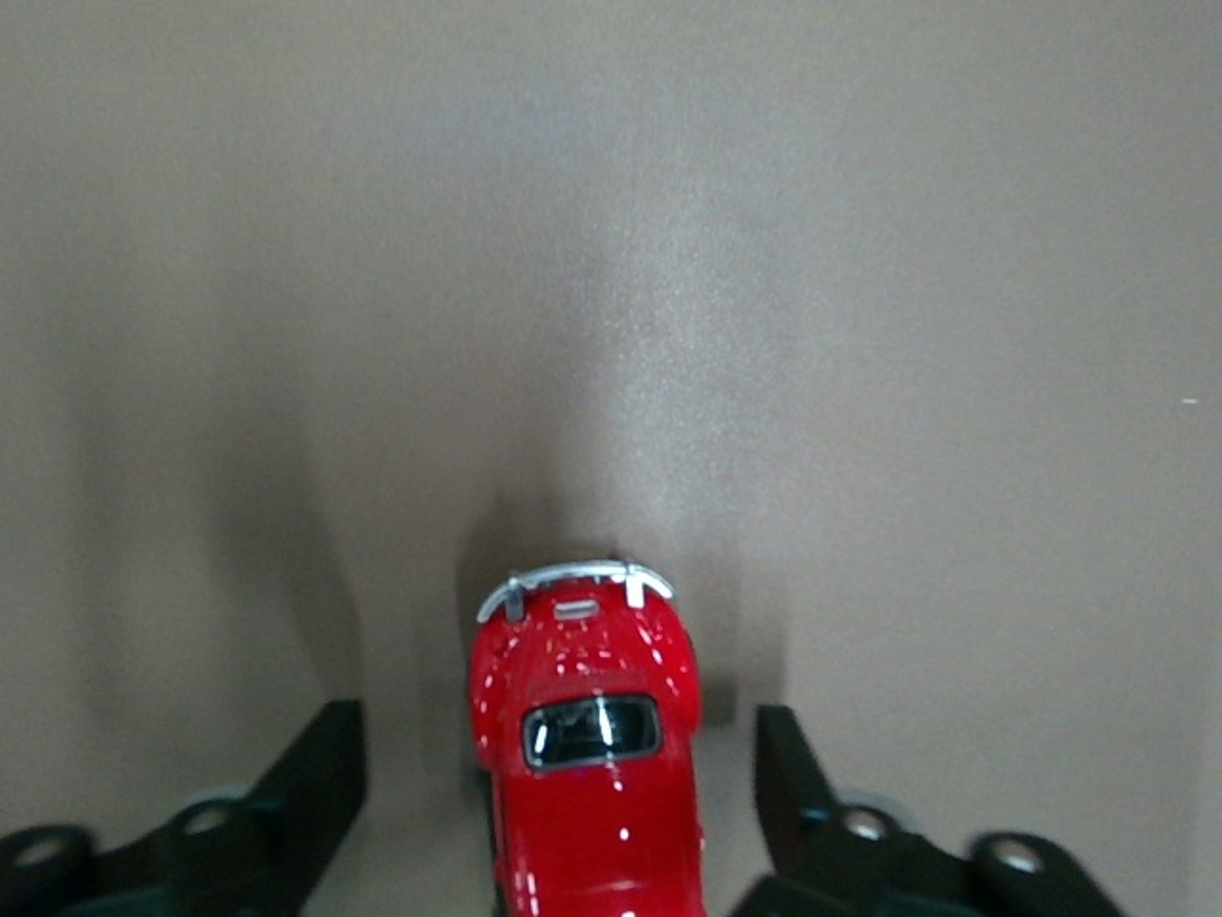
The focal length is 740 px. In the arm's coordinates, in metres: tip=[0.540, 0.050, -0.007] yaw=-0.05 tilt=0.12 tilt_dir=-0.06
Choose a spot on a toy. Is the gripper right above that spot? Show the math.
Toy: pixel (583, 698)
Spot straight below the gripper: (567, 730)
Gap right in the picture ≈ 0.001 m
Gap up in the picture ≈ 0.022 m
Picture right, in the arm's axes = (cos(yaw), sin(yaw)) = (cos(-0.05), sin(-0.05)) = (0.999, -0.050)
Picture up, in the arm's axes = (-sin(yaw), cos(yaw)) = (0.050, 0.999)
Move = gap right × picture right + gap up × picture up = 0.001 × (0.999, -0.050) + 0.022 × (0.050, 0.999) = (0.002, 0.022) m
New position = tip + move = (0.540, 0.050) + (0.002, 0.022) = (0.542, 0.072) m
Length of the move = √(0.002² + 0.022²) = 0.022 m
Lined up (within 0.02 m)? 0.022 ≥ 0.02, so no
